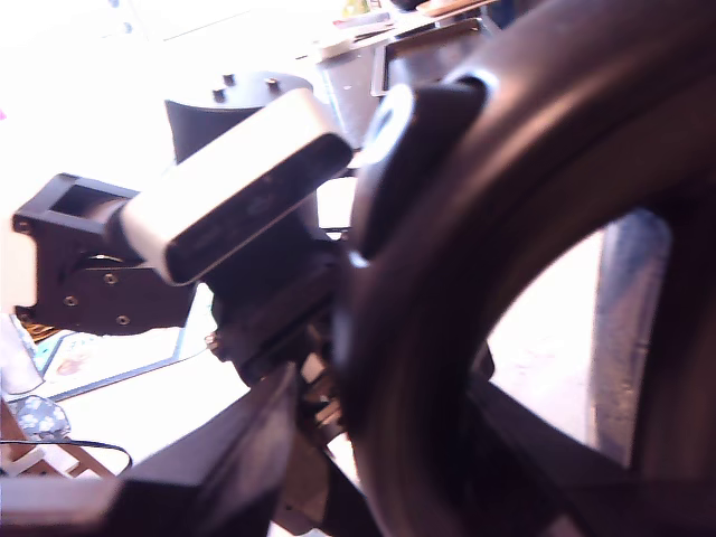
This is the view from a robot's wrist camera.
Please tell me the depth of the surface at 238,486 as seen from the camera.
about 90mm
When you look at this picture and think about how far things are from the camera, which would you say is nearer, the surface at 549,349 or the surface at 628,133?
the surface at 628,133
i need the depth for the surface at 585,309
about 343mm
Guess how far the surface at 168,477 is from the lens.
about 79mm
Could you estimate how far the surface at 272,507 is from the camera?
about 110mm
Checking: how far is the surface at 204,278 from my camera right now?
about 210mm
